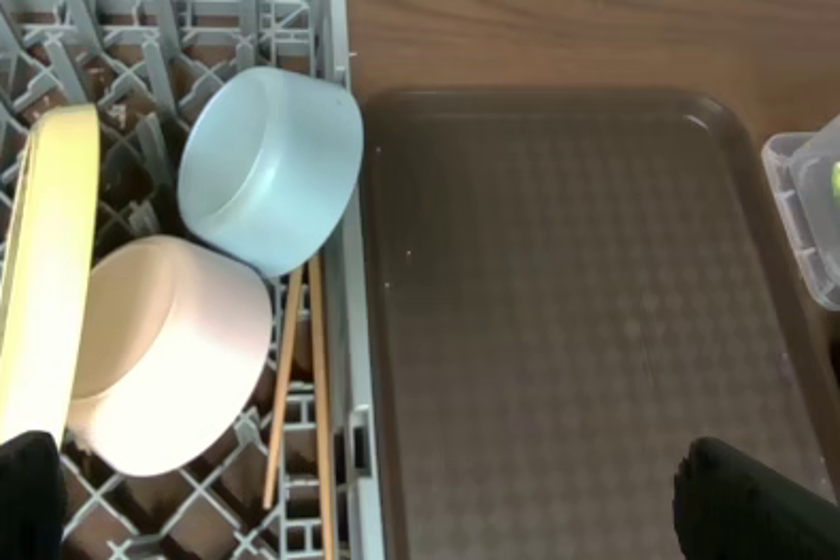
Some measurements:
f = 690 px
Operator: how far left or right do the fingers have to go to be in line with the yellow plate near 43,280
Robot: Left by 111mm
Operator: remaining fingertip advance to the yellow plate near 43,280?
Robot: About 130mm
